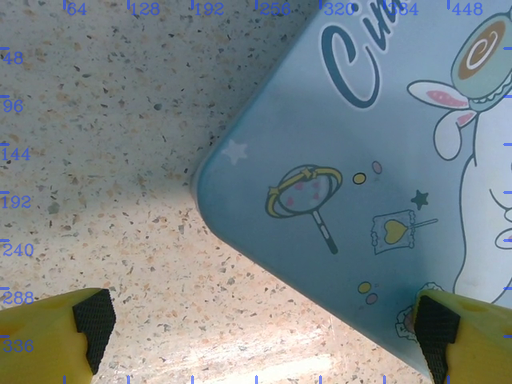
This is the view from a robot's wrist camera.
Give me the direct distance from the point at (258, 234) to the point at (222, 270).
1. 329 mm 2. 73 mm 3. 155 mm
2.

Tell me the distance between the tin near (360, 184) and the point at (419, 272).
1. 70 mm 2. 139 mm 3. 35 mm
3.

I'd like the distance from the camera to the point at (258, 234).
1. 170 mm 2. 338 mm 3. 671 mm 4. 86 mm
4.

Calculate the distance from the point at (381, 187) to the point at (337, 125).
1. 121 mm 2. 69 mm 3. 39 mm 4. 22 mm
4.

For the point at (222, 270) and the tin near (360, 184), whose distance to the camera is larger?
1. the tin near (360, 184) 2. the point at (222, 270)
2.

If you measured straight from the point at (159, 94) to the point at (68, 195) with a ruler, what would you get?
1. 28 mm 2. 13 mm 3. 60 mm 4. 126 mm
3.

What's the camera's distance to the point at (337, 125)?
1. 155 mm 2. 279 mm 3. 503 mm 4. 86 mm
4.

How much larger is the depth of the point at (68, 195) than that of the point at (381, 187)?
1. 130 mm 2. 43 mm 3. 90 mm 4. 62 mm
2.

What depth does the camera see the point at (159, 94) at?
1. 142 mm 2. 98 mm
1.

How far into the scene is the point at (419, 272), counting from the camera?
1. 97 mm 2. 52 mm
1.

